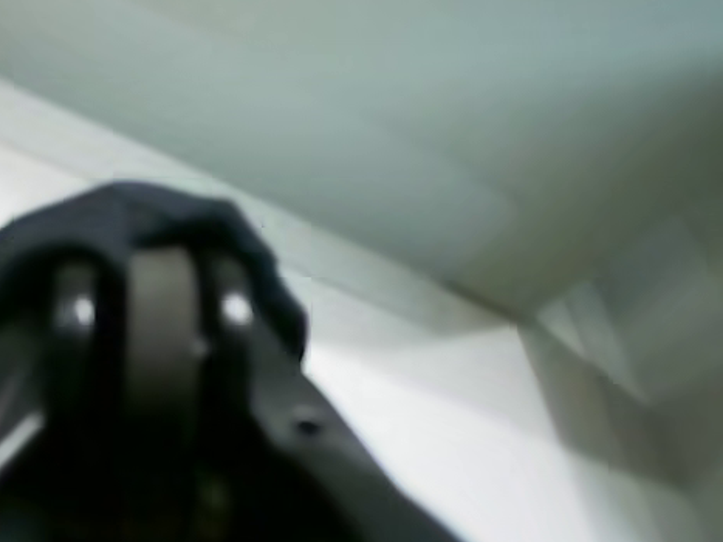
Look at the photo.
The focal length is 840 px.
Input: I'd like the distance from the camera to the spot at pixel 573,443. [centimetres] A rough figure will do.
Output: 74 centimetres
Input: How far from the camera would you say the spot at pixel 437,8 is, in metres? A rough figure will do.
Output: 0.58 metres
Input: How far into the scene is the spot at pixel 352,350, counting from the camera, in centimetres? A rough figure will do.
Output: 62 centimetres
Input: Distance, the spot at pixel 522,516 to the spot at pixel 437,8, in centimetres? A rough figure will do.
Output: 35 centimetres
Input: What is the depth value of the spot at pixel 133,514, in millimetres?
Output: 98 millimetres
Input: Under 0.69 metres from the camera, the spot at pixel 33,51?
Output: yes
